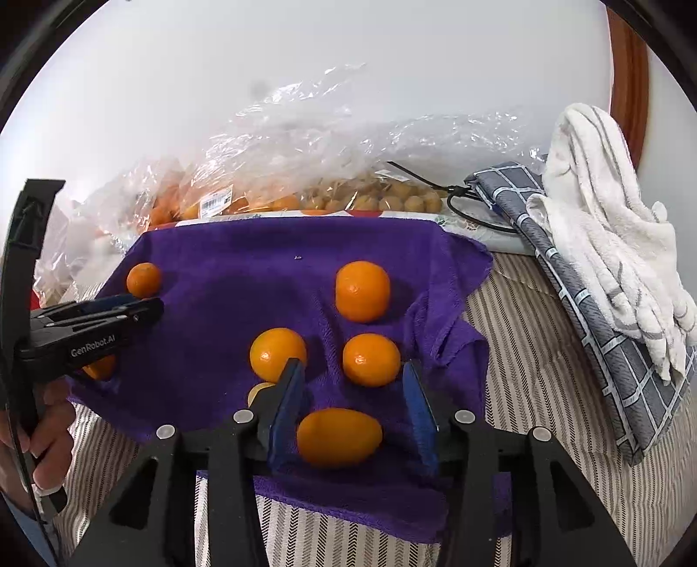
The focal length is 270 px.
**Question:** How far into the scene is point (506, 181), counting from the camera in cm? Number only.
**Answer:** 22.4

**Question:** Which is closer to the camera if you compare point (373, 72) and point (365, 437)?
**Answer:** point (365, 437)

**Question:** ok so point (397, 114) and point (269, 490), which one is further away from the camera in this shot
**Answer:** point (397, 114)

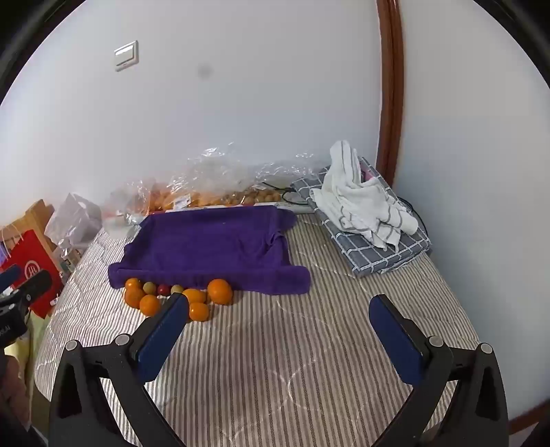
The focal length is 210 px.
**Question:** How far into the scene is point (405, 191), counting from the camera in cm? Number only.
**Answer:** 57.9

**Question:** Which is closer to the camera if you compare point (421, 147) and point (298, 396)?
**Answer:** point (298, 396)

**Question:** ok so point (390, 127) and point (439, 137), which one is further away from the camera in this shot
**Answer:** point (390, 127)

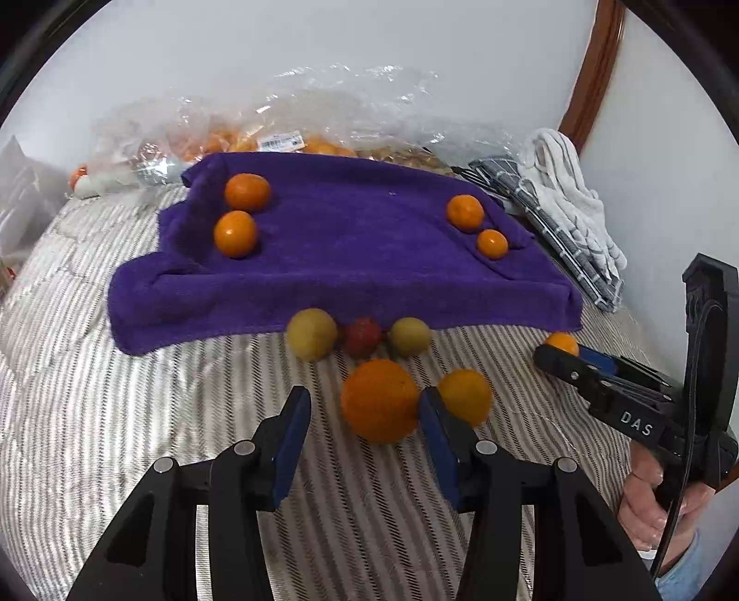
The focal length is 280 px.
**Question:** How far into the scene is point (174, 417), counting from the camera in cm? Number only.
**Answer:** 11.2

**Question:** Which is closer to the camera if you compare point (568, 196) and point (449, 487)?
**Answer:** point (449, 487)

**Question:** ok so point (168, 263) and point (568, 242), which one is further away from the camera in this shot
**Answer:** point (568, 242)

